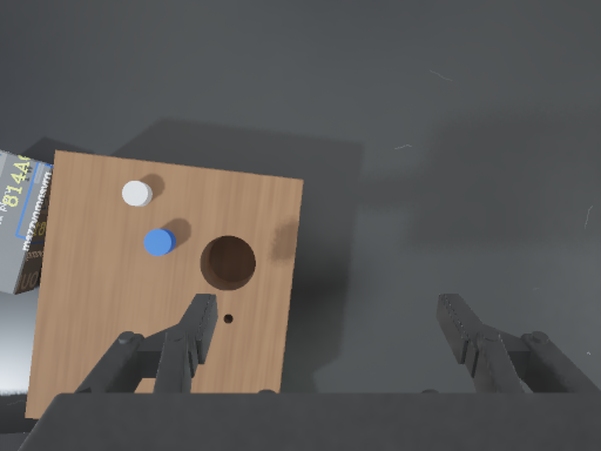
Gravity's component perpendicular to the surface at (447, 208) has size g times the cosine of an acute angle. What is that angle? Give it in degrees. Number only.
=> 0
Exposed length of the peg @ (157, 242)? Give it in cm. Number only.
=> 0.9
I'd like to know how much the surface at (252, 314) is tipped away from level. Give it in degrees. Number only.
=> 0
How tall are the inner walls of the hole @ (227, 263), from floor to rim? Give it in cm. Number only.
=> 3.0
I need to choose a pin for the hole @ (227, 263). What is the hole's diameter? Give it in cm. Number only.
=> 2.6
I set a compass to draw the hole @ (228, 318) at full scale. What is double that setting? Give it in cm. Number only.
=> 0.4
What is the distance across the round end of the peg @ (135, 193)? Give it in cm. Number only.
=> 1.1
